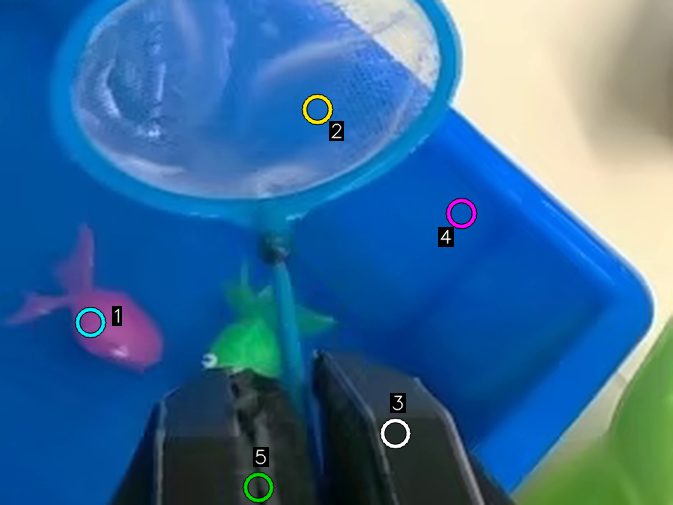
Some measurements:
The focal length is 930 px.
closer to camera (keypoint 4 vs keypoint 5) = keypoint 5
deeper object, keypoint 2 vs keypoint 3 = keypoint 2
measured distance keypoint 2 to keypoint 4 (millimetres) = 77
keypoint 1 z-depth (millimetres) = 228
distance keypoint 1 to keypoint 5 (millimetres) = 169
